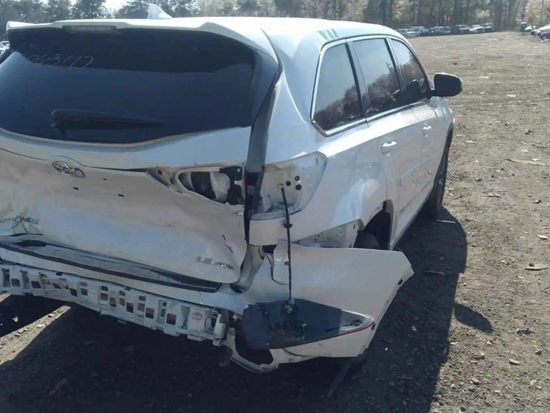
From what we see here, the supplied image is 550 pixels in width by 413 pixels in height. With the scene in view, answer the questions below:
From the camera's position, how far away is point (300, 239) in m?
2.65

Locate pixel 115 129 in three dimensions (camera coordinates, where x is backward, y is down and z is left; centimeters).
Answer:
(-267, -34, 72)

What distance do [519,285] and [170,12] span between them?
59.3m

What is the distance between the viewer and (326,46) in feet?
10.8

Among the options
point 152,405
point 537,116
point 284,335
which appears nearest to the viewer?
point 284,335

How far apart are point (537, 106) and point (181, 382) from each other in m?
12.5

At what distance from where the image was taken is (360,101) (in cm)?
355

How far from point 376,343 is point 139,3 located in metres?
59.5

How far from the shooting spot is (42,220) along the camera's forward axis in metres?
3.03

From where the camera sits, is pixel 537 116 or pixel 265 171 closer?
pixel 265 171

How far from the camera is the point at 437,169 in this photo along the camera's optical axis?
5627 mm

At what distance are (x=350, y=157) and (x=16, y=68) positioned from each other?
6.00 feet

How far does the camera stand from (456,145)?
32.4ft

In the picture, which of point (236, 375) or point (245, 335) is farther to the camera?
point (236, 375)

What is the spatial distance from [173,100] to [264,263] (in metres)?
0.84

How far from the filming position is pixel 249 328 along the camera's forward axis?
250 cm

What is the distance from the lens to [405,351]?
12.4 feet

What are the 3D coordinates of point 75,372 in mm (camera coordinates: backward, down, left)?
(-3470, 986, 1182)

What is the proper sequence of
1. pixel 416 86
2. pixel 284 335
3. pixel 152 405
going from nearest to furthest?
pixel 284 335 < pixel 152 405 < pixel 416 86

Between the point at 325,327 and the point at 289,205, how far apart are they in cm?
54

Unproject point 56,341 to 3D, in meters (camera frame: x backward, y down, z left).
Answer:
(-3.82, 0.88, 1.42)

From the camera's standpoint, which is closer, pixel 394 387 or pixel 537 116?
pixel 394 387

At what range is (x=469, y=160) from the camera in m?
8.83
